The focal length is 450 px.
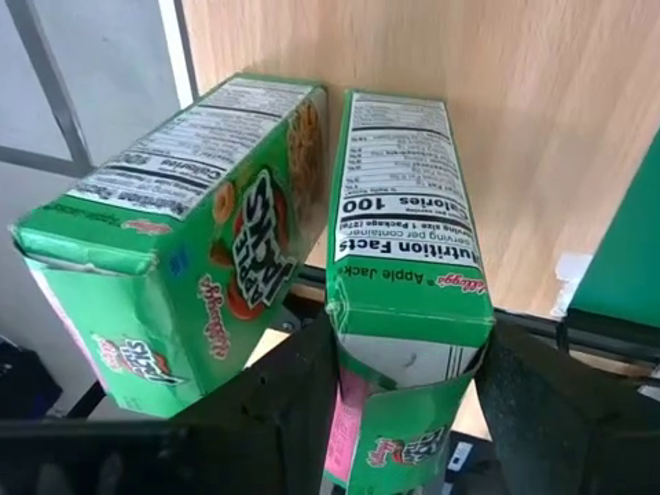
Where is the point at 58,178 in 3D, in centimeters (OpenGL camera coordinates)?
(-96.7, 24.8, -166.7)

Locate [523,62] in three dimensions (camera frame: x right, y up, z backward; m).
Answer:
(0.071, 0.068, -0.158)

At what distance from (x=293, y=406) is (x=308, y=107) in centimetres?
13.4

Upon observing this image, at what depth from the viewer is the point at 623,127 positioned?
159mm

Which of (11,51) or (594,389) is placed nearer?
(594,389)

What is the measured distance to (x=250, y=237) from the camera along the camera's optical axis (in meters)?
0.148

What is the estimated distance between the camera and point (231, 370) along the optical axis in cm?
15.3

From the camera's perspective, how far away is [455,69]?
0.167 metres

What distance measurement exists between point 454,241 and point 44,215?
9.9 cm

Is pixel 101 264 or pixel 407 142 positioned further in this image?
pixel 407 142

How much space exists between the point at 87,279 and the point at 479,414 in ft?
1.107

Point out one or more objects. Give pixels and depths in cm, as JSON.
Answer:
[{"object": "green cereal carton", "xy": [197, 235], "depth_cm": 11.7}]

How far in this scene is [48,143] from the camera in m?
1.569

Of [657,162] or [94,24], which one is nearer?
[657,162]

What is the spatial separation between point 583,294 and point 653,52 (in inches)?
6.24

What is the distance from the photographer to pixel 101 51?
49.94 inches

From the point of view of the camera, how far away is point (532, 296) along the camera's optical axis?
0.219 m

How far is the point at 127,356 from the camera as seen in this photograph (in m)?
0.127
